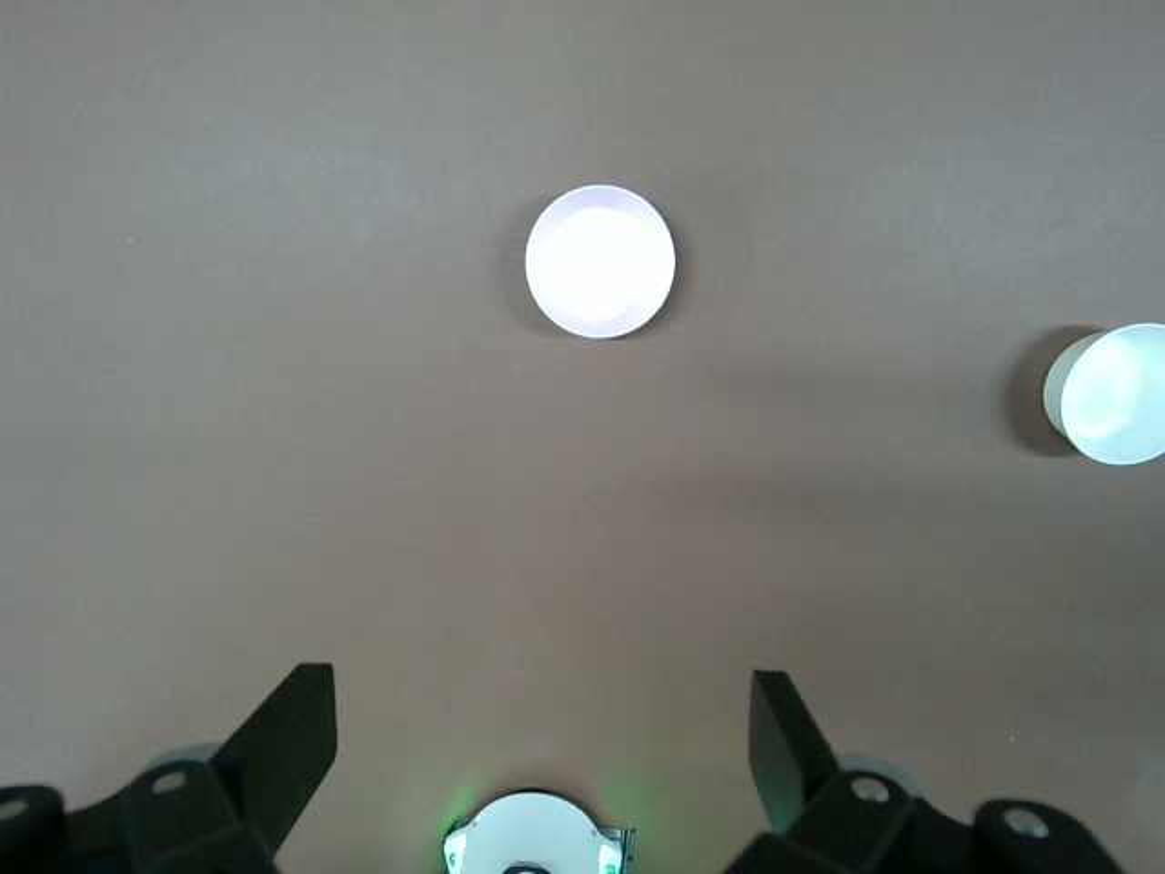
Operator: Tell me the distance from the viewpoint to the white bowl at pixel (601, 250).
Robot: 600 mm.
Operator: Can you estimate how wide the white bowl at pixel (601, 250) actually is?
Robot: 123 mm.
